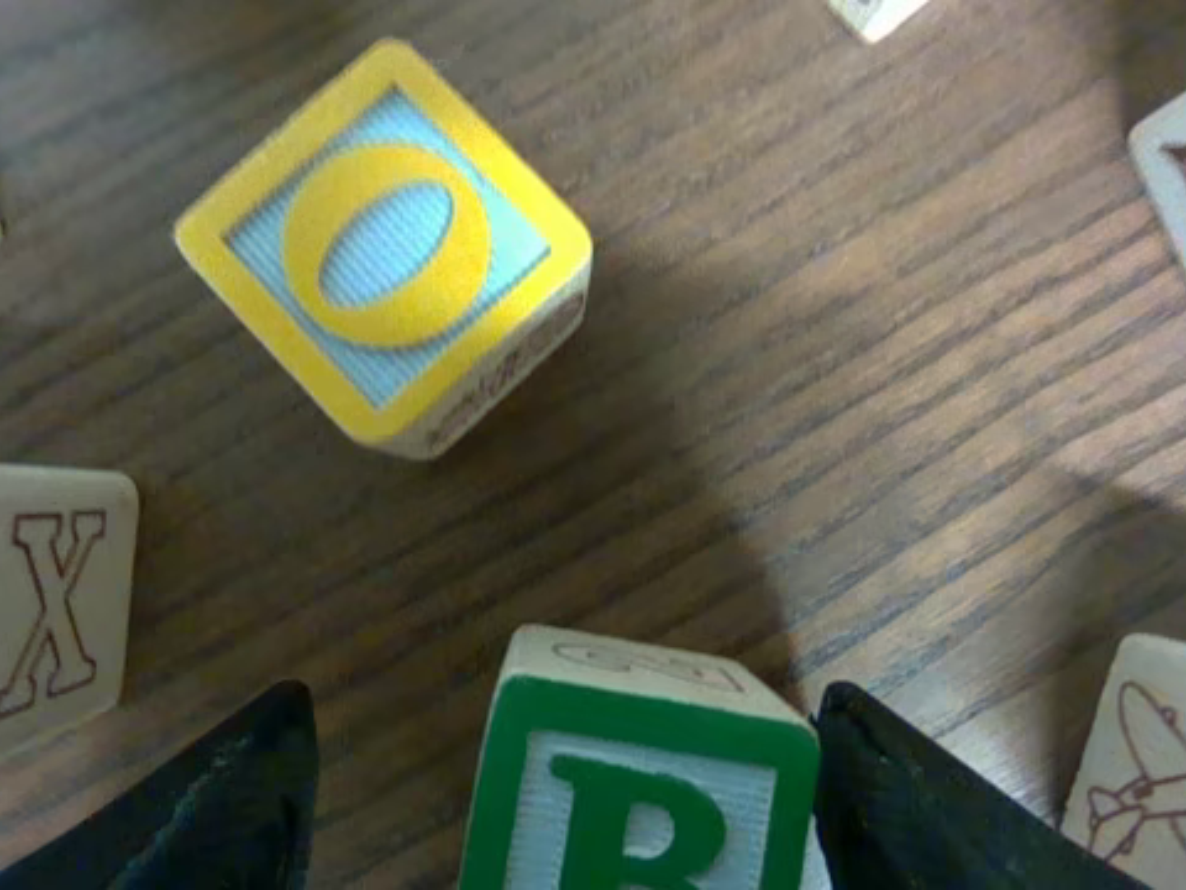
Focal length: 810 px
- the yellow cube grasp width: 35 mm
